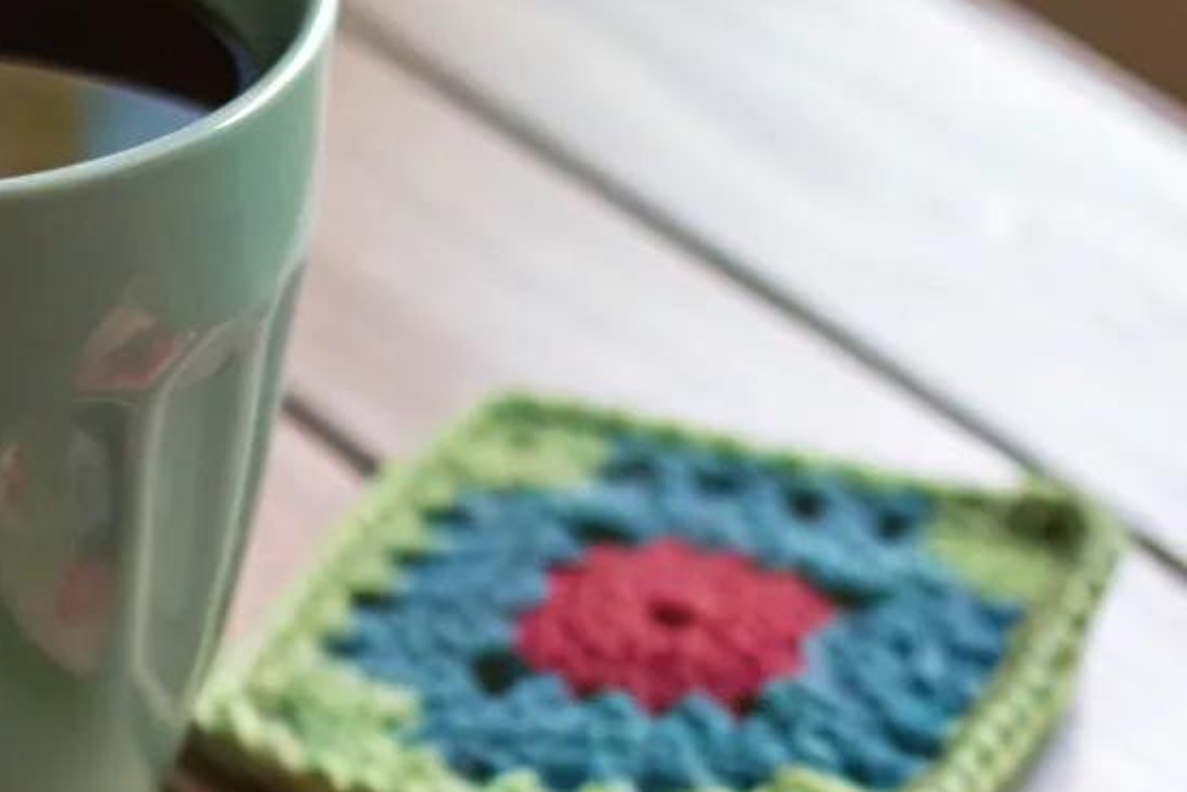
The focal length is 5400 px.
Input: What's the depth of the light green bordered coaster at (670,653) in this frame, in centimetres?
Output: 62.4 centimetres
